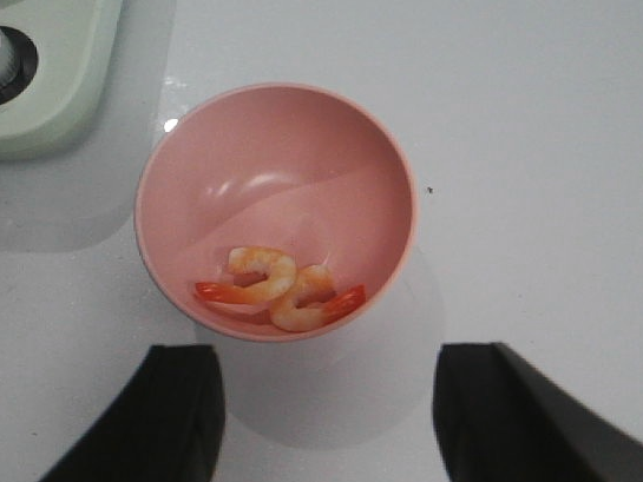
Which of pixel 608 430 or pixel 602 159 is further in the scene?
pixel 602 159

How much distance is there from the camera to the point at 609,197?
1.147 feet

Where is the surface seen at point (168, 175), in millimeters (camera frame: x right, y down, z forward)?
(-79, -34, 298)

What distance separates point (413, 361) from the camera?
315 millimetres

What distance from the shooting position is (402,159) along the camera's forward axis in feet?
0.937

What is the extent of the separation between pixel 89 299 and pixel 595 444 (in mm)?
297

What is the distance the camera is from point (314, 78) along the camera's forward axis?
1.236 ft

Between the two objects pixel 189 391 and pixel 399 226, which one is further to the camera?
pixel 399 226

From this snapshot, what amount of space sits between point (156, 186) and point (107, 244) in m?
0.067

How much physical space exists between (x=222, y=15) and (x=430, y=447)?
0.300 m

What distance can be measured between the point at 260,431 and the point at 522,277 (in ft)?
0.548

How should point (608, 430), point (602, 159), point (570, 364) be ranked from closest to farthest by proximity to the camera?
point (608, 430) < point (570, 364) < point (602, 159)

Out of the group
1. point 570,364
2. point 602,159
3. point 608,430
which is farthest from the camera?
point 602,159

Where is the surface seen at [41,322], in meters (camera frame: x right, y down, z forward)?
(-0.153, 0.045, 0.320)

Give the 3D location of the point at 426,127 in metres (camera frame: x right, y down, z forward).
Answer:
(0.066, -0.071, 0.364)

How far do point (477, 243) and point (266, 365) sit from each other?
0.139 metres

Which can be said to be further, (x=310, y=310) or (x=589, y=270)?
(x=589, y=270)

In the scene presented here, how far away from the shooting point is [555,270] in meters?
0.333

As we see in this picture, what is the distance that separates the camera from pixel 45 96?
302mm

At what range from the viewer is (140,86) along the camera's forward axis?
1.224 ft

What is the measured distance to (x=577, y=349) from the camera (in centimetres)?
31.8

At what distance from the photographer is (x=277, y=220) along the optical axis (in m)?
0.332

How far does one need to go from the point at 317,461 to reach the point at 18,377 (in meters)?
0.164
